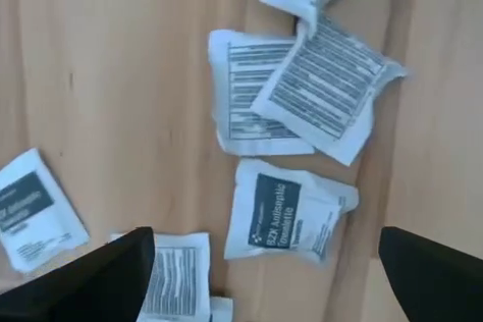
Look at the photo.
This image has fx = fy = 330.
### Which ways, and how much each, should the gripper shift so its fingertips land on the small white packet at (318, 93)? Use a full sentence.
The move that takes the tool tip to the small white packet at (318, 93), in its own frame, is 0.8 inches right, 1.8 inches up and 1.7 inches forward.

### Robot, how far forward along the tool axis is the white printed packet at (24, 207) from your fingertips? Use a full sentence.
Measured along the approach axis, the fingertips are short of the white printed packet at (24, 207) by 2.5 inches.

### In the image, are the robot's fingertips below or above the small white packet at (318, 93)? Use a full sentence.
In the image, the robot's fingertips are below the small white packet at (318, 93).

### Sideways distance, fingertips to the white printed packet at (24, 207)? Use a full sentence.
Measured sideways from the fingers, the position of the white printed packet at (24, 207) is 5.0 inches left.

